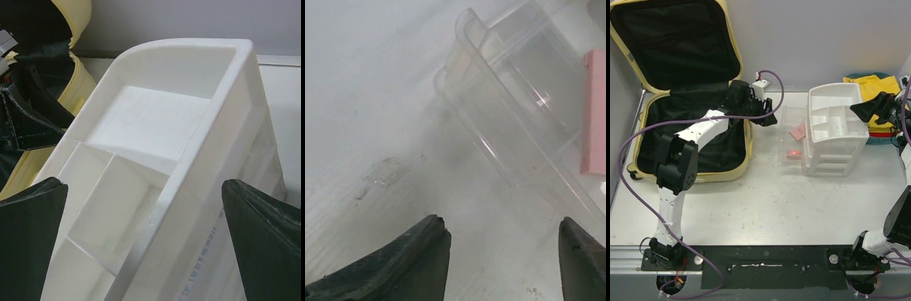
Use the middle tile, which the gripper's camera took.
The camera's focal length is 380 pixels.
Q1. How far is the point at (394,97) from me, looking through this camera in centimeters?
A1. 28 cm

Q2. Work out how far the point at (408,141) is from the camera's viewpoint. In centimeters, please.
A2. 27 cm

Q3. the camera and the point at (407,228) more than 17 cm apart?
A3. yes

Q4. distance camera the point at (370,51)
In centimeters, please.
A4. 28 cm

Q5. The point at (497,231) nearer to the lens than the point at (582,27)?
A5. yes

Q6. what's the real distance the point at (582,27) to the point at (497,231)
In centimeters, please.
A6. 19 cm

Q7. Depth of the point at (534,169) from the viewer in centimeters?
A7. 29 cm

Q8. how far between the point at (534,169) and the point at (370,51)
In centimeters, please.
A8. 14 cm

